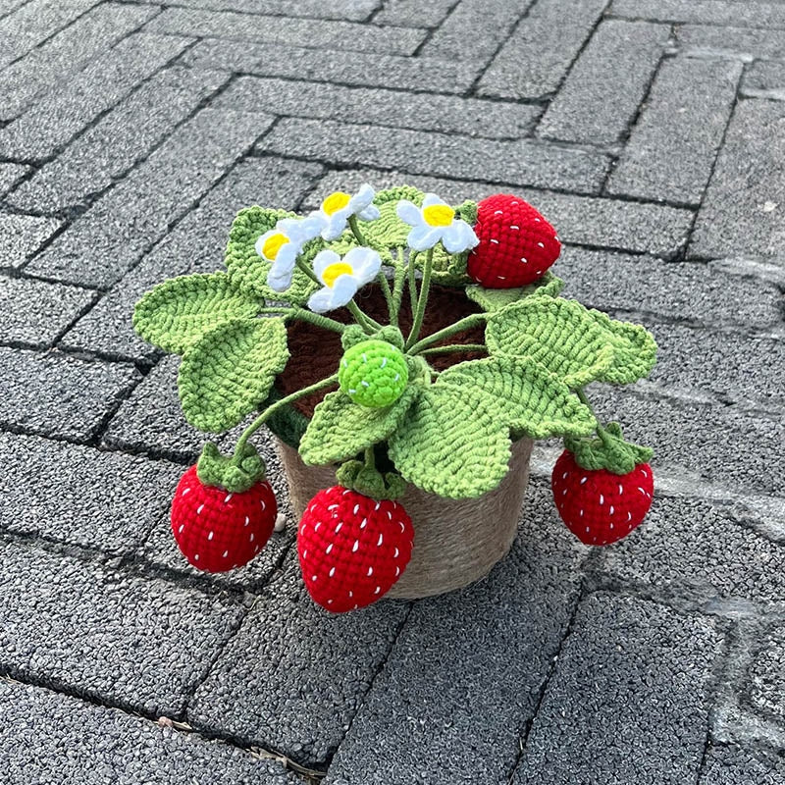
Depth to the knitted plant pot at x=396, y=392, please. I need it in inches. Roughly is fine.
That's 23in.
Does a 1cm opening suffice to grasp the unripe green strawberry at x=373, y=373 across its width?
No.
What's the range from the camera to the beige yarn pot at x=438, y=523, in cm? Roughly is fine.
Its depth is about 67cm.
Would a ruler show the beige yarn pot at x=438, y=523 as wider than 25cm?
No.
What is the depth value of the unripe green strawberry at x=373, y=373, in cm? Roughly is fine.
59cm from the camera.
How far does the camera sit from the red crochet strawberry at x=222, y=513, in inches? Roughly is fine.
It's 25in away.
